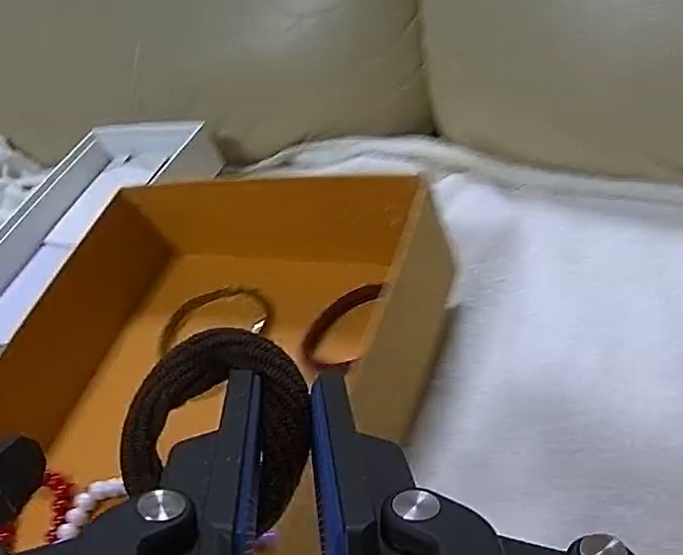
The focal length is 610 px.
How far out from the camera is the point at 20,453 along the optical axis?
158mm

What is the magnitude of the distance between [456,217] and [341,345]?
0.112 m

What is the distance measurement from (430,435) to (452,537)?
17.8 cm

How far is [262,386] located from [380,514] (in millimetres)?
46

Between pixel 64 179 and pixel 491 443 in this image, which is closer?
pixel 491 443

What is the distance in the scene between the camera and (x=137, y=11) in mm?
483

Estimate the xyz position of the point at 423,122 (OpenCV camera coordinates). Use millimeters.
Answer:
(60, -111, 427)

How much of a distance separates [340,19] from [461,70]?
10.0 cm

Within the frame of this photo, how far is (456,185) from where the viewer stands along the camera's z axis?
36.8 cm

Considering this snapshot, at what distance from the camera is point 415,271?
24.3 cm

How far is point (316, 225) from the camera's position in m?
0.312

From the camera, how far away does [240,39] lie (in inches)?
17.24

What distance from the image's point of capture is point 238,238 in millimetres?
347

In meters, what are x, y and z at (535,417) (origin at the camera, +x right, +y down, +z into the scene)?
(0.081, 0.059, 0.240)

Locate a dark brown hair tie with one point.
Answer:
[213,403]

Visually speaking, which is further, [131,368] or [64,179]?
[64,179]

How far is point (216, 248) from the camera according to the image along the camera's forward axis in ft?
1.196

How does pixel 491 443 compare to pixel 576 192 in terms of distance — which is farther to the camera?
pixel 576 192
